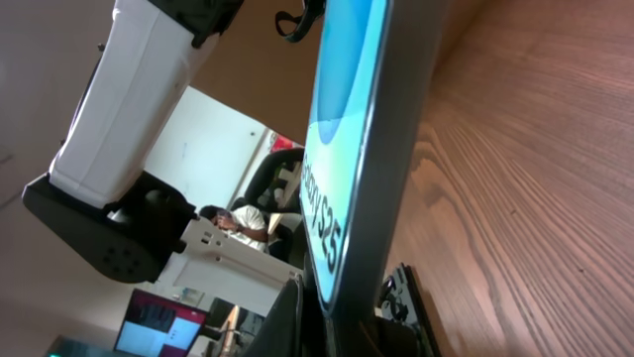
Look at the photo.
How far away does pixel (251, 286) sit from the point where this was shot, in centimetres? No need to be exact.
34 centimetres
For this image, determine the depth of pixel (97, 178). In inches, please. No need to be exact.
11 inches
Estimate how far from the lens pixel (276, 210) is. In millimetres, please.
2026 millimetres
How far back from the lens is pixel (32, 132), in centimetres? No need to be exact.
231 centimetres
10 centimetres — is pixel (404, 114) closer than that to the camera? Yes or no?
Yes
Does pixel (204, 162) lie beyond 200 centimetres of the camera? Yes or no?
Yes
